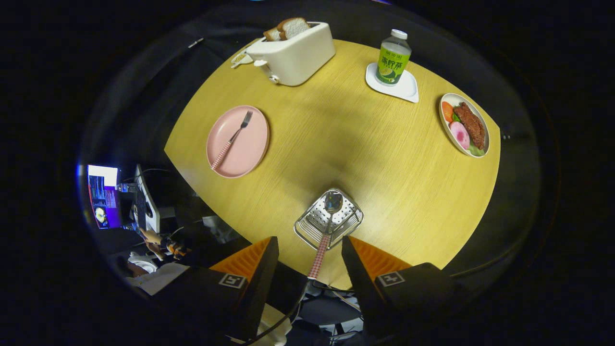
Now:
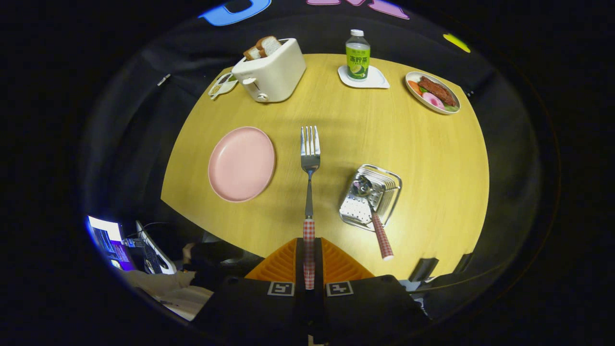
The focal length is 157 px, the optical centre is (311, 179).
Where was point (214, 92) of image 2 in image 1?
[237, 60]
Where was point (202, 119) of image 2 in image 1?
[219, 84]
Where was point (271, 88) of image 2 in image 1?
[283, 72]
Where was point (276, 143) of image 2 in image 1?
[274, 128]
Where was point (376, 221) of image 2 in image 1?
[322, 243]
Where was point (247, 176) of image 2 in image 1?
[238, 155]
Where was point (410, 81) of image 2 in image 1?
[445, 103]
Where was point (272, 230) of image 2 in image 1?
[244, 209]
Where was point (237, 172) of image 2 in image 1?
[231, 148]
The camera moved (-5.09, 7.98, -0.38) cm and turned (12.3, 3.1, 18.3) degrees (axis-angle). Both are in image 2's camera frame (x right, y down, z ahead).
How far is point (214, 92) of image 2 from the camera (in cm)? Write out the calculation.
Same point in image 1: (237, 60)
Lens distortion: too large to triangulate
Depth ~ 47.0 cm
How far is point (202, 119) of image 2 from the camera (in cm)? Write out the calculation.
Same point in image 1: (219, 84)
Lens distortion: too large to triangulate
Depth ~ 45.6 cm
